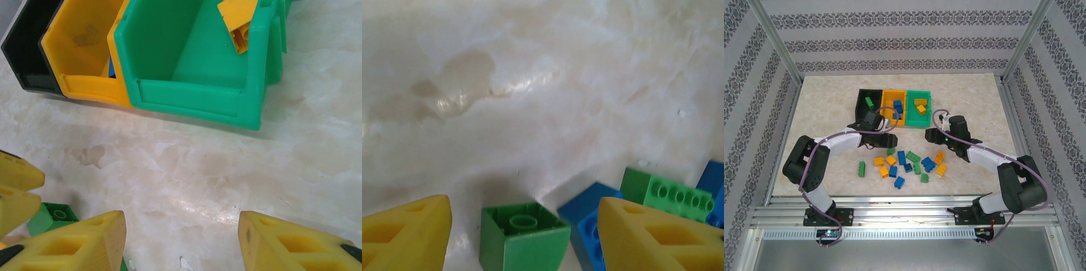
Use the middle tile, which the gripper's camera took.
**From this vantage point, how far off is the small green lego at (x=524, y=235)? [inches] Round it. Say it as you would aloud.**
four inches

